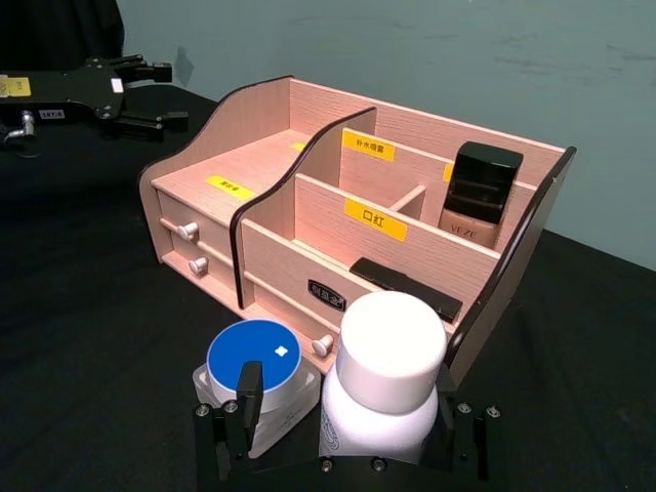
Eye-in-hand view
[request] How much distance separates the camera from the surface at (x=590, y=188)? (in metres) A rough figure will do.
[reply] It's roughly 0.42 m from the lens.
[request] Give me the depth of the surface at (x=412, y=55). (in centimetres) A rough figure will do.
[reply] Roughly 49 cm from the viewpoint.
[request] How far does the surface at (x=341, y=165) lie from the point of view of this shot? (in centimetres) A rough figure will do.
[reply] It's about 35 cm away.
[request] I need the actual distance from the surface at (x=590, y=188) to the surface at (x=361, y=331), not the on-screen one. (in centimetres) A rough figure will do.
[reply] approx 40 cm
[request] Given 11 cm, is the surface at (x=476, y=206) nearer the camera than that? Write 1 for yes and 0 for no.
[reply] 0
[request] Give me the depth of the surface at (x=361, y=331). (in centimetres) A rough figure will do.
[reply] The surface at (x=361, y=331) sits about 13 cm away.
